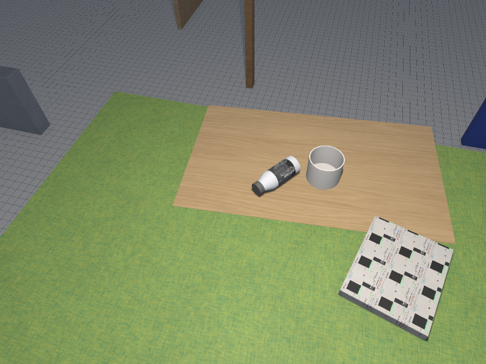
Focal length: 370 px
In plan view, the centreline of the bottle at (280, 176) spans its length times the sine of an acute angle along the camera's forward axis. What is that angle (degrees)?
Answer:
40
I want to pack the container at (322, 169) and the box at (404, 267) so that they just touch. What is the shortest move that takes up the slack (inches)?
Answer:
4.5
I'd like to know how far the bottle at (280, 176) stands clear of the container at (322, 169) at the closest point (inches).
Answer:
0.6
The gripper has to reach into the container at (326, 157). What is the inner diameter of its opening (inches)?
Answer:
2.9
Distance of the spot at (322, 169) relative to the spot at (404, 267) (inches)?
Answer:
10.0
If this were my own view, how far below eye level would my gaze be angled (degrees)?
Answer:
51
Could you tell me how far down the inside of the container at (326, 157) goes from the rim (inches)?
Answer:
2.3
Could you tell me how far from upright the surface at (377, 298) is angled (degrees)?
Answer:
90
